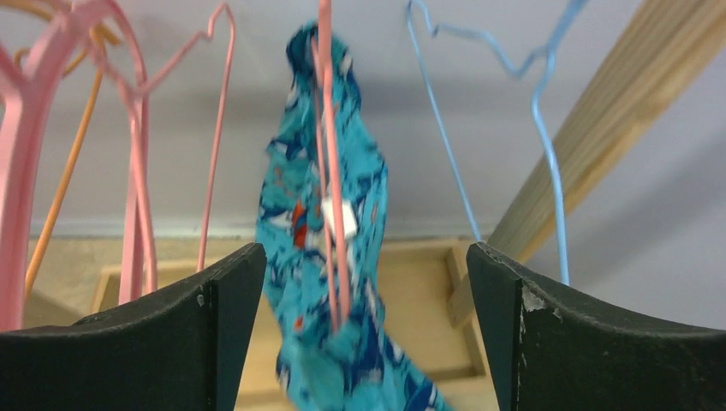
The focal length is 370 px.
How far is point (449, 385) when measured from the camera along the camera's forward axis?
496 mm

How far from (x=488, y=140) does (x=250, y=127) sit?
1.091 ft

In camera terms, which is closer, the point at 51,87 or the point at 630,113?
the point at 51,87

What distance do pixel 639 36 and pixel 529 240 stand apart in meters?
0.185

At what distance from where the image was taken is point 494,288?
11.9 centimetres

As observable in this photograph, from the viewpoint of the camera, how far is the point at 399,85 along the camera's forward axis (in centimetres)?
44.7

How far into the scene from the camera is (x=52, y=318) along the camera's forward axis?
417 millimetres

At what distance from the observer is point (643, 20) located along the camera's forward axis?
0.197 metres

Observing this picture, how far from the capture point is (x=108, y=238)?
0.655 meters

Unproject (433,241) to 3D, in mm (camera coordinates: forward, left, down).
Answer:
(635, -108, 51)

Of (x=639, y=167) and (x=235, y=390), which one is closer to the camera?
(x=235, y=390)

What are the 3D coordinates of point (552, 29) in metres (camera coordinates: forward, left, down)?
(0.391, -0.194, -0.194)

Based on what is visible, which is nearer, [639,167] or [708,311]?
[708,311]

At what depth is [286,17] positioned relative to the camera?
370 millimetres

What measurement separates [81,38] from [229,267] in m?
0.220

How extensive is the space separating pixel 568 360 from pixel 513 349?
3.0 cm

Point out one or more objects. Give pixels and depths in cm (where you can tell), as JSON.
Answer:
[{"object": "thin pink hanger", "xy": [328, 103]}, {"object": "shorts", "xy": [365, 201], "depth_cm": 24.7}]

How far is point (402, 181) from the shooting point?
2.003 ft
